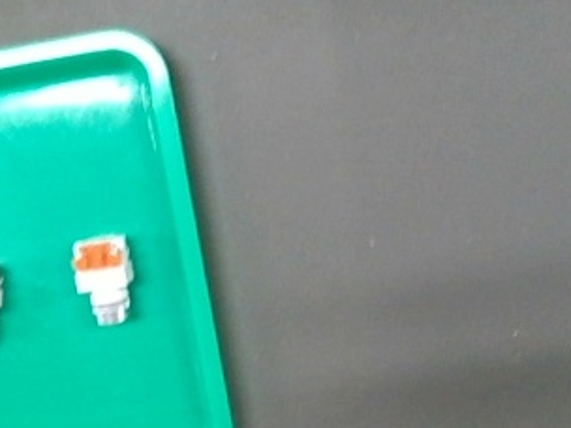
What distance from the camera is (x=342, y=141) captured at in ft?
1.777

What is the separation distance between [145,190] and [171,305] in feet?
0.292

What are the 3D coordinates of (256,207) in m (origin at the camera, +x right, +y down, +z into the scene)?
(-0.022, -0.004, 0.547)

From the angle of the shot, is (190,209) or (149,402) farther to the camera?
(149,402)

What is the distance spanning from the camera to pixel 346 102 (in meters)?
0.538

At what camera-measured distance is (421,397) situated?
562mm

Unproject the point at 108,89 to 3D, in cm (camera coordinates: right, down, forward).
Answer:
(-12.9, -8.9, 53.8)

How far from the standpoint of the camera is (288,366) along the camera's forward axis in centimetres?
56.0

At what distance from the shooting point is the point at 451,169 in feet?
1.781

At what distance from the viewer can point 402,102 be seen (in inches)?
21.18

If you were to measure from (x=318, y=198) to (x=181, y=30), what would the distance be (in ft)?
0.502

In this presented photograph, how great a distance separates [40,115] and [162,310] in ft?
0.555

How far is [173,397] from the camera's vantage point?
0.562 meters

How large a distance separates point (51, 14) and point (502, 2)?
316 millimetres

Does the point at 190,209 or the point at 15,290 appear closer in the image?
the point at 190,209

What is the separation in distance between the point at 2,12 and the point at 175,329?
26.0 centimetres

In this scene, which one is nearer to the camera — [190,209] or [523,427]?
[190,209]

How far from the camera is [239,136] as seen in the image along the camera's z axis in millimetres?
542

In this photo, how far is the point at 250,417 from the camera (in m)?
0.565

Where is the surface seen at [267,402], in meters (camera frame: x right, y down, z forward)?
(-0.014, 0.149, 0.563)

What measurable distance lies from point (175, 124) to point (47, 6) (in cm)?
12.8
